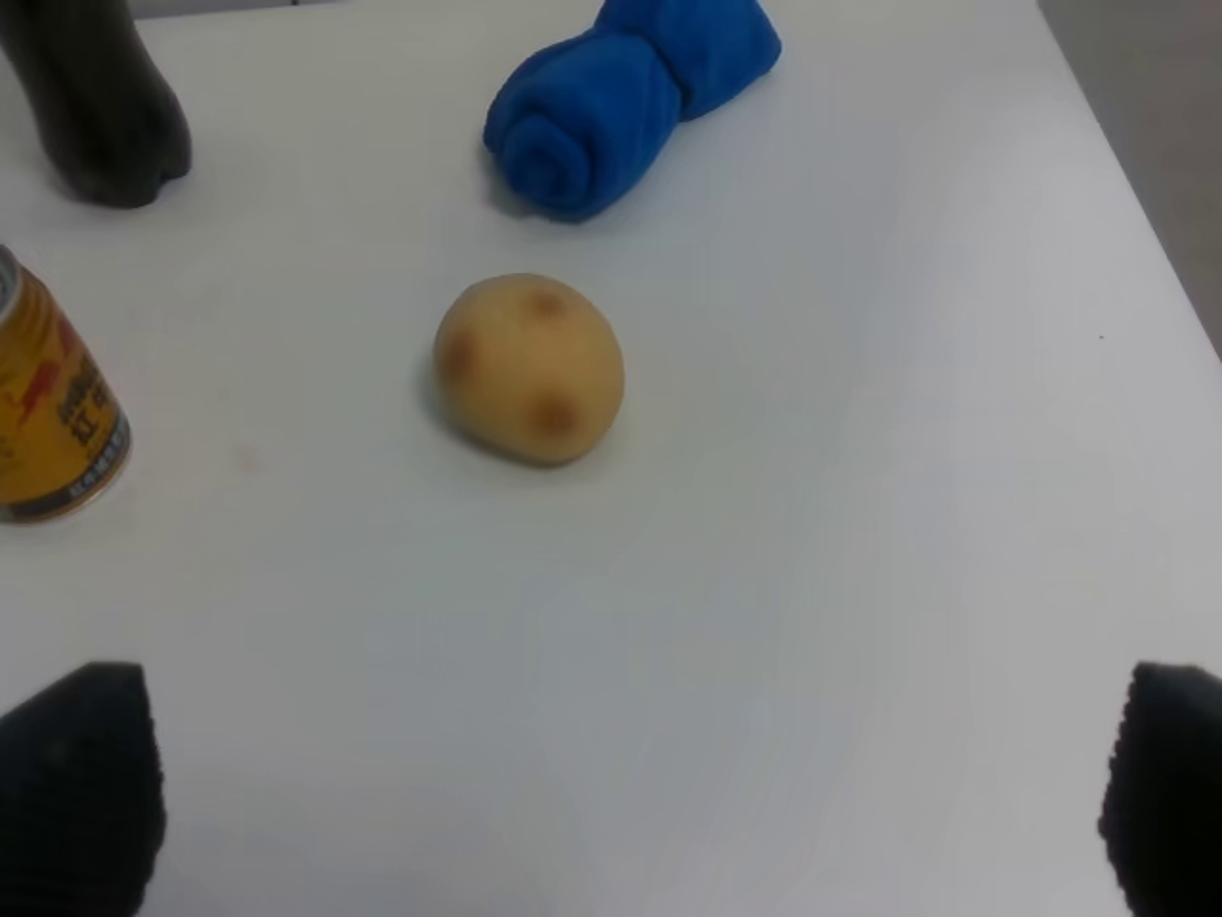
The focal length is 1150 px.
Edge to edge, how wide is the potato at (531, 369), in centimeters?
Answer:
7.2 centimeters
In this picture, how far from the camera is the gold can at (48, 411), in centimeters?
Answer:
39.4 centimeters
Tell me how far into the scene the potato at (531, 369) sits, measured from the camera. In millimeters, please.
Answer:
407 millimeters
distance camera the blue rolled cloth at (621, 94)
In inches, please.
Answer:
19.4 inches
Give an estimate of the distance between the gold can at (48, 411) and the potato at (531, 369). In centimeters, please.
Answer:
16.4 centimeters
